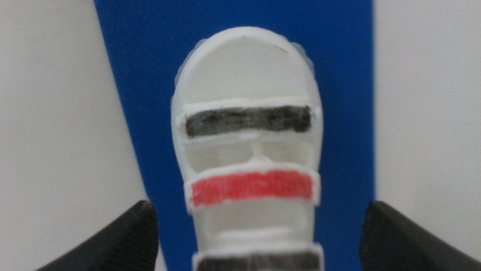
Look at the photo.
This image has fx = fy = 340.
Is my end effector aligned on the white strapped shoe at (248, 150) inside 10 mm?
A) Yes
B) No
B
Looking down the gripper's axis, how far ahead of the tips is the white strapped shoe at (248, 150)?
7 mm.
